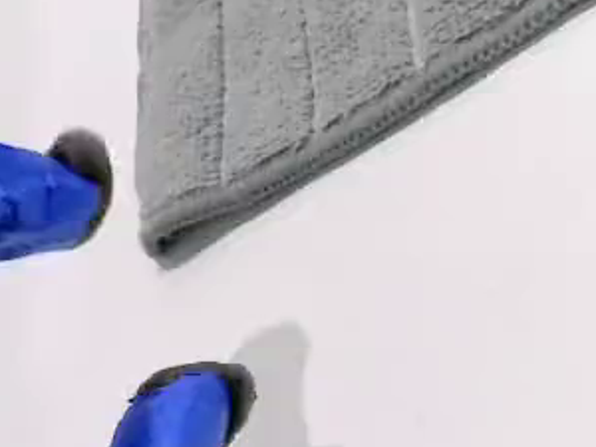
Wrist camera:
From the lens, the spot at pixel 406,382 is about 15.8 centimeters away.
Straight-line distance, the spot at pixel 203,249 to the spot at pixel 40,352: 6.9 centimeters.
The depth of the spot at pixel 112,271 is 23.9 centimeters.
From the viewpoint of this photo, the spot at pixel 332,402 is 16.8 centimeters away.
Of the spot at pixel 40,352 and the spot at pixel 467,394, the more remote from the camera is the spot at pixel 40,352.
The estimated depth of the spot at pixel 203,249 from the camera is 21.4 centimeters.
The camera sees the spot at pixel 285,44 at a depth of 21.6 centimeters.
